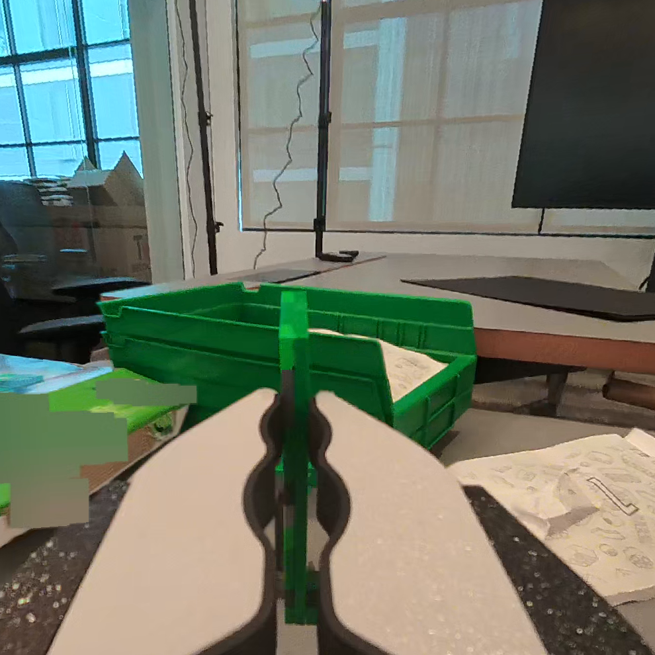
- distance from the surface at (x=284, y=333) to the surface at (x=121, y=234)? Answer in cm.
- 438cm
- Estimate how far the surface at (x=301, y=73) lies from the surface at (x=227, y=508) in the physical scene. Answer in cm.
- 454cm
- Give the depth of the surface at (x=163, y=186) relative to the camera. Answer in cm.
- 432cm
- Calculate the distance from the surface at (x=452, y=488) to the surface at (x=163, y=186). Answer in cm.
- 454cm
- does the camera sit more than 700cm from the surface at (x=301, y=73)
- Nope
